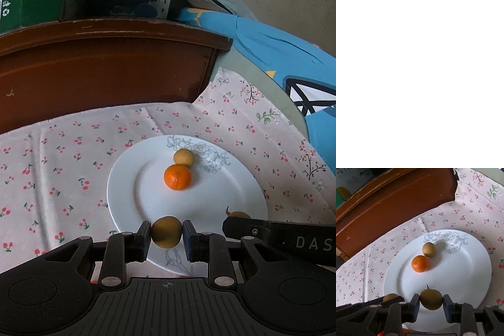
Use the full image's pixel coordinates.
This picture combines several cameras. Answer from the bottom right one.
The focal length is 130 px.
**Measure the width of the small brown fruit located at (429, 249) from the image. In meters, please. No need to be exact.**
0.03m

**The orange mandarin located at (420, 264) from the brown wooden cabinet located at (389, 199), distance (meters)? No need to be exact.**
0.21m

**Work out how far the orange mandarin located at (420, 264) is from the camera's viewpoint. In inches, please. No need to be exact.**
9in

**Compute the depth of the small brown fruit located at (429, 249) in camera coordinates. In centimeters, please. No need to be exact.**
24cm

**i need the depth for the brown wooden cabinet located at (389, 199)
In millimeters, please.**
310mm

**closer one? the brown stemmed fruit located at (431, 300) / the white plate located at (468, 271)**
The brown stemmed fruit

